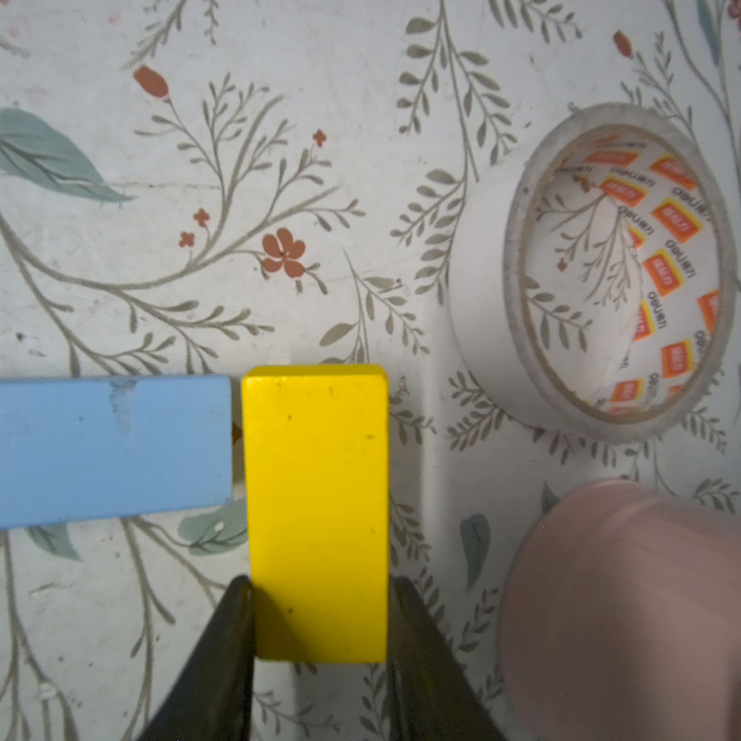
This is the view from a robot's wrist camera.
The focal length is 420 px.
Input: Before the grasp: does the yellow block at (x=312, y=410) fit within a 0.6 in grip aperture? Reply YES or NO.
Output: NO
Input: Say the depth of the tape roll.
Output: 5.9 in
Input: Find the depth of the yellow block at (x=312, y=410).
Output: 3.3 in
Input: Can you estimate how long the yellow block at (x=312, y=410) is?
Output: 2.4 in
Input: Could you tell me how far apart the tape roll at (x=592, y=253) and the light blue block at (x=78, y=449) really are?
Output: 6.7 in
